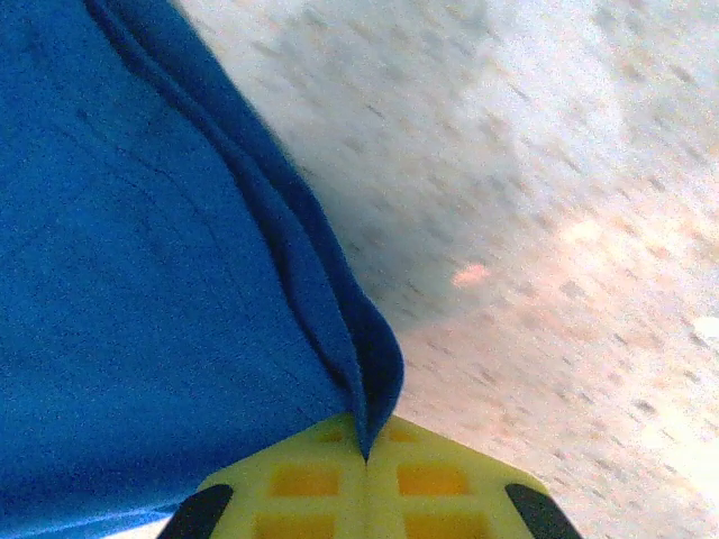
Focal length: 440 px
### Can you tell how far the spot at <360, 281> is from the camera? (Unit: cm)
10.2 centimetres

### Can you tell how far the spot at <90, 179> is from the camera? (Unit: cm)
9.3 centimetres

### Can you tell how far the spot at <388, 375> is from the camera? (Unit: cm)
10.5 centimetres

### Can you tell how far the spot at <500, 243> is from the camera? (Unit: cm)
9.5 centimetres

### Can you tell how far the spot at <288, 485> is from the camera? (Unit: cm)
6.9 centimetres

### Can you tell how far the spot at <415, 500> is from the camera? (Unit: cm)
6.0 centimetres

